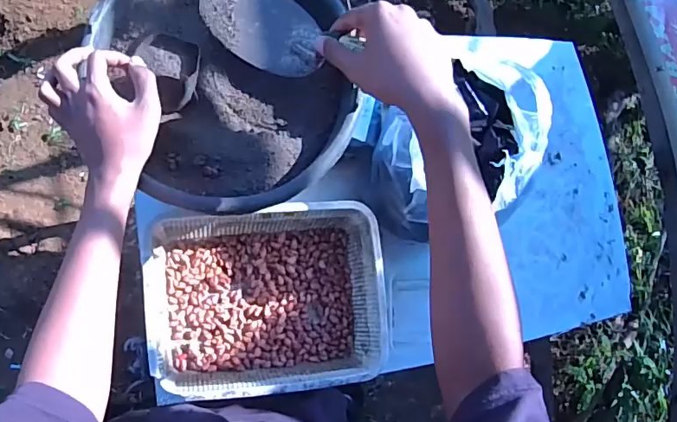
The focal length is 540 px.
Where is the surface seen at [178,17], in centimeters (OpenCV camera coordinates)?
(-16.8, -22.1, 55.2)

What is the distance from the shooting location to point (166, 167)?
0.497 meters

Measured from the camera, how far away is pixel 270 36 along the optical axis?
503mm

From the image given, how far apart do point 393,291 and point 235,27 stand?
1.240ft

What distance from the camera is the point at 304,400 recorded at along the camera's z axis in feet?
1.987

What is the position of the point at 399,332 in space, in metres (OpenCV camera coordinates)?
(0.084, 0.155, 0.684)

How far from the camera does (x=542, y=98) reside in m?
0.641

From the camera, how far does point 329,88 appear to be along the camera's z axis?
0.561 meters

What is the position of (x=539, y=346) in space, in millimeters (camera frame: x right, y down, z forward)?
(469, 285, 1114)

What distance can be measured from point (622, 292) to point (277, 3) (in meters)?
0.730

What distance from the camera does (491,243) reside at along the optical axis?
38.3 cm

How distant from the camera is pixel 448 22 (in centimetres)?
163.3

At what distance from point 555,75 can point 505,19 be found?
2.939 feet

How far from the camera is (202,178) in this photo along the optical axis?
0.506 meters

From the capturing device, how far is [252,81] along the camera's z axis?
57.9cm
